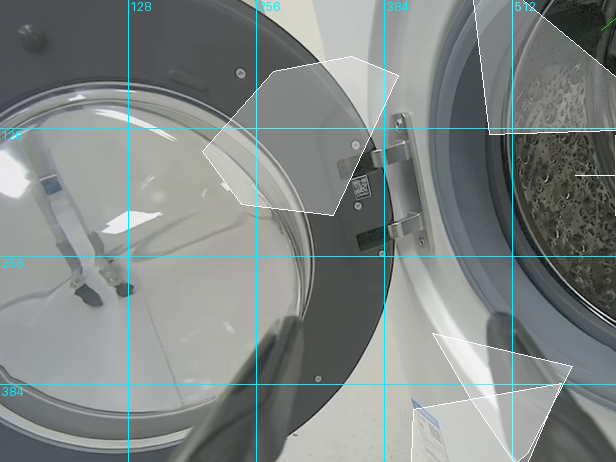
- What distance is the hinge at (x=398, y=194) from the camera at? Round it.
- 48 centimeters
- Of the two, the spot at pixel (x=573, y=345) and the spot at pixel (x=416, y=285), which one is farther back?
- the spot at pixel (x=416, y=285)
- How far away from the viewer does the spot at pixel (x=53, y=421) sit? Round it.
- 43 centimeters
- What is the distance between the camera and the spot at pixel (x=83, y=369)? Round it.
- 42 centimeters
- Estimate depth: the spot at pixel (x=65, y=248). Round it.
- 40 centimeters
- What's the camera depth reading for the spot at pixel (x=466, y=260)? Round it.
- 43 centimeters
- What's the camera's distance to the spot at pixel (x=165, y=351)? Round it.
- 44 centimeters
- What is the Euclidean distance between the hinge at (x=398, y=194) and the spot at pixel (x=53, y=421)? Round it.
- 38 centimeters
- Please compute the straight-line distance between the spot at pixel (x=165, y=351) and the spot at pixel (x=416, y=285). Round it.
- 26 centimeters
